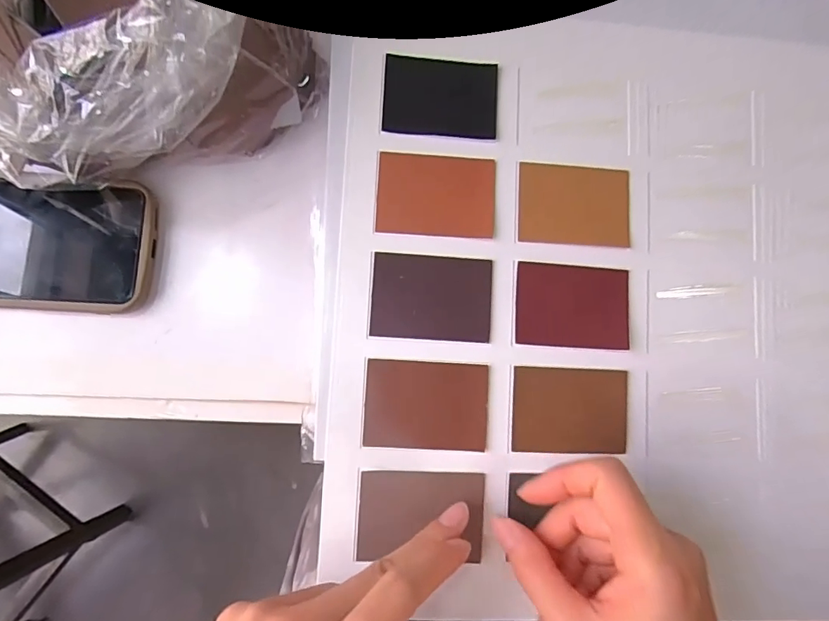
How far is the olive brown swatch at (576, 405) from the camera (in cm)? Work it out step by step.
Edges: (512, 413), (627, 413)
Actual size ~ 6.6 cm
Size in the image = 627 - 512 = 115 px
Focal length ~ 480 px
Distance from the camera = focal length * actual size / size in the image = 480 * 6.6 / 115 = 27.5 cm
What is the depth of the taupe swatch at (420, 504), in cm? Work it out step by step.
Edges: (357, 517), (483, 517)
Actual size ~ 6.9 cm
Size in the image = 483 - 357 = 126 px
Distance from the camera = focal length * actual size / size in the image = 480 * 6.9 / 126 = 26.3 cm
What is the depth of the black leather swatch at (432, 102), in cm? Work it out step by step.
Edges: (382, 97), (497, 97)
Actual size ~ 6.8 cm
Size in the image = 497 - 382 = 115 px
Distance from the camera = focal length * actual size / size in the image = 480 * 6.8 / 115 = 28.4 cm
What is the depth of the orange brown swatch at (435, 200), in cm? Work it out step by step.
Edges: (376, 195), (494, 195)
Actual size ~ 6.9 cm
Size in the image = 494 - 376 = 118 px
Distance from the camera = focal length * actual size / size in the image = 480 * 6.9 / 118 = 28.1 cm
